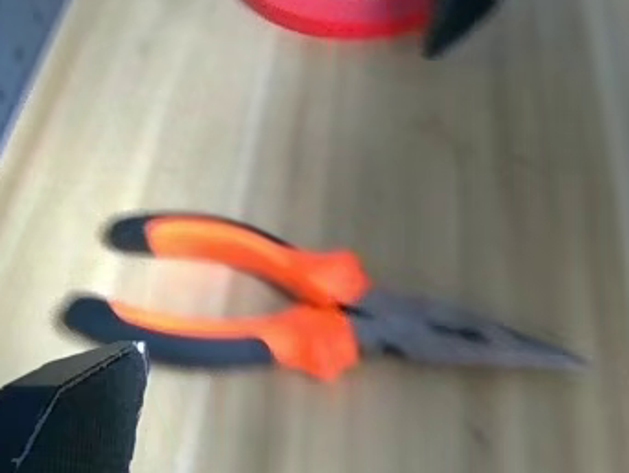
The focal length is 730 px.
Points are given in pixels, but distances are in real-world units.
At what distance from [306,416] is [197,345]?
3.9cm

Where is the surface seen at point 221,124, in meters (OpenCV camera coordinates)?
(-0.036, -0.043, 0.286)

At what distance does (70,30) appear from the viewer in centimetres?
32.2

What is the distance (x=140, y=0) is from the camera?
1.094ft

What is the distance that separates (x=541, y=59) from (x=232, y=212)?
146 mm

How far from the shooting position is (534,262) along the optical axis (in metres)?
0.243

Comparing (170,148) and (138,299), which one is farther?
(170,148)

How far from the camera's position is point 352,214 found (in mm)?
257

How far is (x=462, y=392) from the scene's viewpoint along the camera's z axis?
215 mm

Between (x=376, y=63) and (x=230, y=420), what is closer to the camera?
(x=230, y=420)

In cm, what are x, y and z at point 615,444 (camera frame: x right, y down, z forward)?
(8.8, 6.1, 20.4)

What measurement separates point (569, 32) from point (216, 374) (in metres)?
0.211

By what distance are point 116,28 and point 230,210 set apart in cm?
11.6

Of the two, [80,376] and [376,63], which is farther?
[376,63]

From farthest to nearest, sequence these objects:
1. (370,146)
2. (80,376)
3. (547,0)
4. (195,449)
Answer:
(547,0) → (370,146) → (195,449) → (80,376)

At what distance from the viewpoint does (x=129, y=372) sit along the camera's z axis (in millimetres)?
98

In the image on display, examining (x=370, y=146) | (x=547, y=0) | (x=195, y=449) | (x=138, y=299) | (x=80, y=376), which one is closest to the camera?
(x=80, y=376)

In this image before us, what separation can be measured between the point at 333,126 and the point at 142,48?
9.3 cm

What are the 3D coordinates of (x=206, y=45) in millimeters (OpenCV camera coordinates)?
(-46, -81, 315)

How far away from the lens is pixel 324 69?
11.93 inches

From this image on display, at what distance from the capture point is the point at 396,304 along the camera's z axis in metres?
0.224

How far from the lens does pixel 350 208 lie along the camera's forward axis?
25.8cm

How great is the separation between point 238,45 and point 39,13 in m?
0.085
